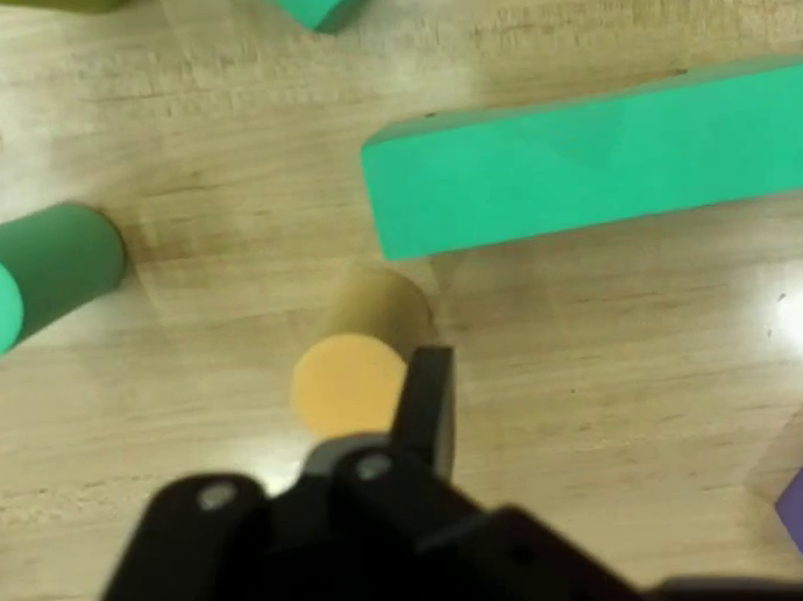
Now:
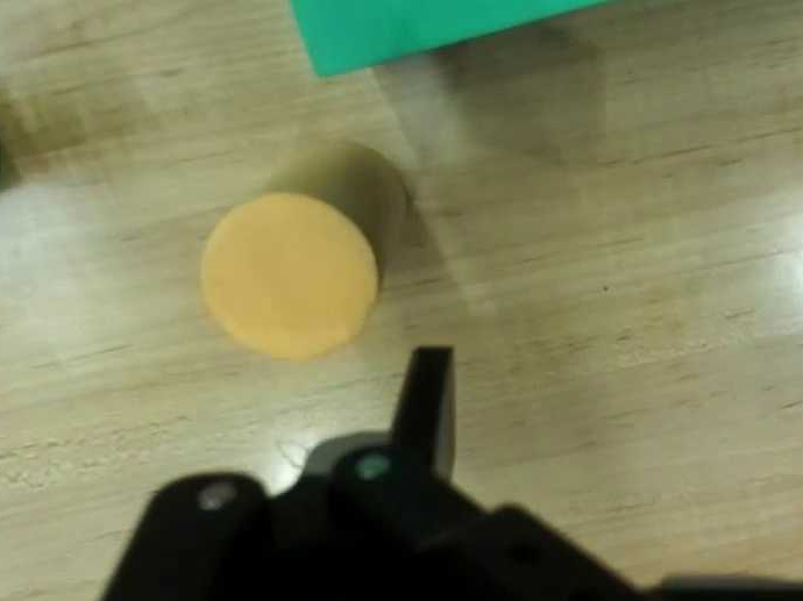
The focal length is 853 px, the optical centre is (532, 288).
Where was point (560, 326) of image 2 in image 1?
[536, 417]
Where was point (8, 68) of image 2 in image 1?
[141, 200]
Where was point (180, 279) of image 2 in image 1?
[251, 361]
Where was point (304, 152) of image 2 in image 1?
[355, 277]
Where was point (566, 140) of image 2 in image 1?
[551, 281]
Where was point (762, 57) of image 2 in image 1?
[700, 233]
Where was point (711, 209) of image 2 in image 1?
[656, 339]
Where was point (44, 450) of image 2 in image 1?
[130, 482]
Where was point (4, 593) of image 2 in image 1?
[82, 591]
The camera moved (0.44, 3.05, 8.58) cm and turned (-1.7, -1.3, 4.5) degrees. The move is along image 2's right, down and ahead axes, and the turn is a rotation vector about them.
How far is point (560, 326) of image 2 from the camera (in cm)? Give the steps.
Match in image 1: (536, 417)
Lens distortion: small
Corrected for the turn = (536, 417) rotated by (1.7, 1.3, -4.5) degrees = (564, 390)
Parallax in y = 390 - 326 = 64 px
Pixels from centre = 390 - 288 = 102 px
Depth = (focal length × move down - pixels from centre × move ahead) / parallax = (853 × 3.05 - 102 × 8.58) / 64 = (2601.65 - 875.16) / 64 = 1726.49 / 64 = 27.0 cm
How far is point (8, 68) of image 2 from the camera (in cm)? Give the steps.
Match in image 1: (141, 200)
Lens distortion: small
Corrected for the turn = (141, 200) rotated by (1.7, 1.3, -4.5) degrees = (156, 205)
Parallax in x = 156 - 8 = 148 px
Pixels from centre = 156 - 532 = -376 px
Depth = (focal length × move right - pixels from centre × move ahead) / parallax = (853 × 0.44 - (-376) × 8.58) / 148 = (375.32 - (-3226.08)) / 148 = 3601.4 / 148 = 24.3 cm
